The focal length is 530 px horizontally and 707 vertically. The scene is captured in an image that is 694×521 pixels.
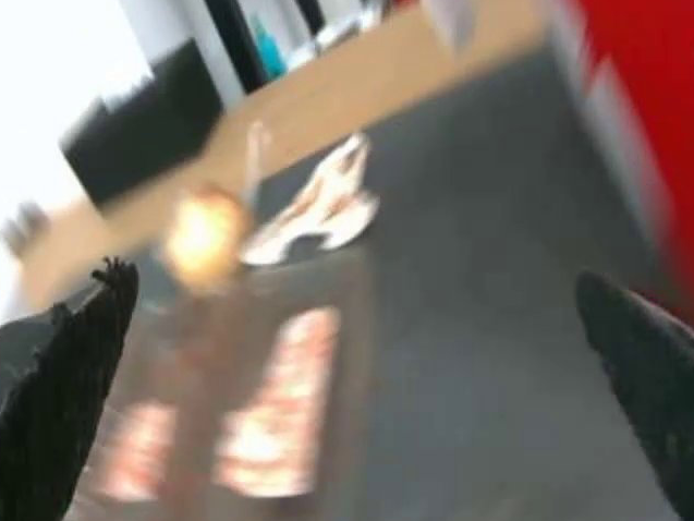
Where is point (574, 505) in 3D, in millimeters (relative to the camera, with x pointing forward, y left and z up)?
(234, -99, -80)

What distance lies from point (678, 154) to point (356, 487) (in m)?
0.19

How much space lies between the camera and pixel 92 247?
0.72 meters

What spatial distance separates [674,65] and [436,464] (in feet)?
0.55

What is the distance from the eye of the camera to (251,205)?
557mm

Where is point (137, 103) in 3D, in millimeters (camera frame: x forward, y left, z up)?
(715, 290, 164)

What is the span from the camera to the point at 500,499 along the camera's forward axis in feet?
0.81

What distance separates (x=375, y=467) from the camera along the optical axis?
0.945 ft

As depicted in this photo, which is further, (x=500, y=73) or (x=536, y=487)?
(x=500, y=73)

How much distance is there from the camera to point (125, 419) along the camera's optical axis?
0.42 meters

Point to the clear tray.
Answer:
[228, 444]

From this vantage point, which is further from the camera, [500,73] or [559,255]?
[500,73]

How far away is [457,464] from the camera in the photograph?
268mm

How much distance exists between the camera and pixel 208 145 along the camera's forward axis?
765 millimetres

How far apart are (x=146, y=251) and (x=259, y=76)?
433 millimetres

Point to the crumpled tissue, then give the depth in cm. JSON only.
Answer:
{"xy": [319, 208], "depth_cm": 45.9}

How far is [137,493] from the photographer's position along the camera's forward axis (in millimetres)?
357

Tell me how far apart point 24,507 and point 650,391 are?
109 millimetres

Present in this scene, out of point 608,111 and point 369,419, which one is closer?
point 608,111
